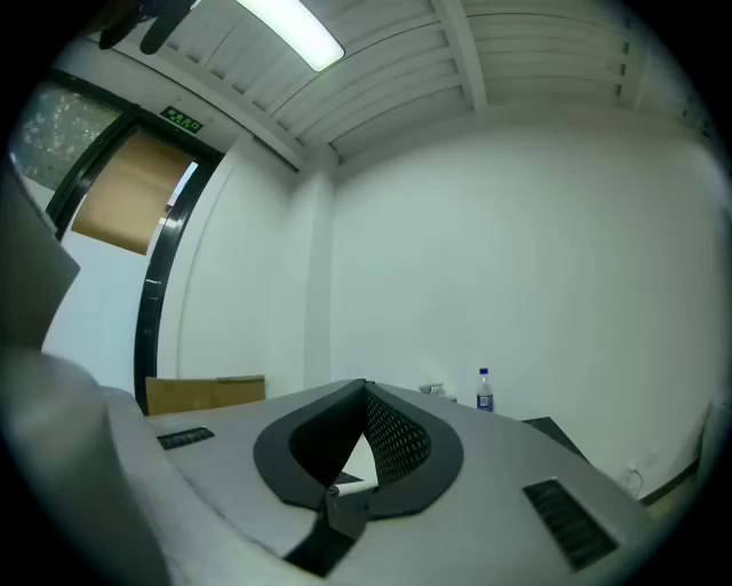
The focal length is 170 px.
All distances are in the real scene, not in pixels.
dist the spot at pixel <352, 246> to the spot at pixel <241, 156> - 134 centimetres
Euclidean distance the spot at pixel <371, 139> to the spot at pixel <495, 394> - 227 centimetres
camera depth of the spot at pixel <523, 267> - 62 centimetres
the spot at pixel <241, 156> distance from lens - 110 centimetres
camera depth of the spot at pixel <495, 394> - 58 centimetres
